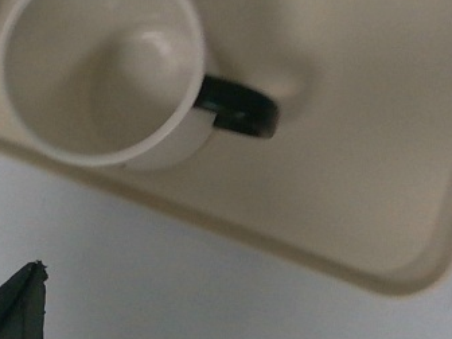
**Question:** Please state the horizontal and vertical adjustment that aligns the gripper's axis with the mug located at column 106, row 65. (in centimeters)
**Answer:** 6.5 to the left, then 5.3 down

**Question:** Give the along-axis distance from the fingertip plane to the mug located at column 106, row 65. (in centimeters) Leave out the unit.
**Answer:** 23.5

